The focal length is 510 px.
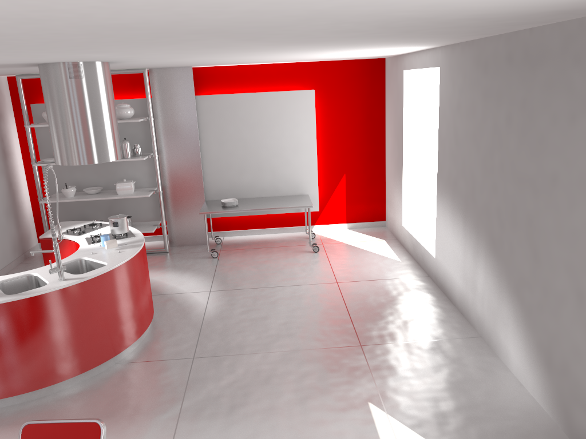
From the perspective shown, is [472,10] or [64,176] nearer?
[472,10]

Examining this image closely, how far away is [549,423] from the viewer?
3444 mm

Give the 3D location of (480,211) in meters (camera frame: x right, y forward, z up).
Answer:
(1.65, 4.46, 0.07)

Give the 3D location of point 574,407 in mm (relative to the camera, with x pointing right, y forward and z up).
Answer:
(1784, 3213, -1190)

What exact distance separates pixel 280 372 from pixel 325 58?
423 cm

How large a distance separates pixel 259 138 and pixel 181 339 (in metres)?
3.51

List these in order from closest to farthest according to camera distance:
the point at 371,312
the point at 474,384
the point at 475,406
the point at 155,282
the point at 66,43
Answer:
1. the point at 66,43
2. the point at 475,406
3. the point at 474,384
4. the point at 371,312
5. the point at 155,282

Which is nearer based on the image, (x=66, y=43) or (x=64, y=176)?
(x=66, y=43)

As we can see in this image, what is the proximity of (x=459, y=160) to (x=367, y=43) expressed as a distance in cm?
151

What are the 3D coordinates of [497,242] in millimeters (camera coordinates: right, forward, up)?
(1680, 4166, -186)

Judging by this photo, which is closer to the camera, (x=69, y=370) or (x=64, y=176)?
(x=69, y=370)

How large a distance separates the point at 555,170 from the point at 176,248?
5.57m

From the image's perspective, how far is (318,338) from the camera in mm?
4736

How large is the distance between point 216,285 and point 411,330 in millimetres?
2441

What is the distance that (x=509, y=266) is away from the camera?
3.99 metres

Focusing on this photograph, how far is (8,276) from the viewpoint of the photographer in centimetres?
422

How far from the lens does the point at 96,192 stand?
7.20 m

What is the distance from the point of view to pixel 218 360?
445 centimetres

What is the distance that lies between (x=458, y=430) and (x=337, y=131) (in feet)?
16.9

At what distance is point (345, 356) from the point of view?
440 cm

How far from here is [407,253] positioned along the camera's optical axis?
6.89 metres

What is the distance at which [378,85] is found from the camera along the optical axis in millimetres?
7612

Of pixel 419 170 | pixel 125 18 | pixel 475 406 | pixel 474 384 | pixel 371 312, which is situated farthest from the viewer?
pixel 419 170
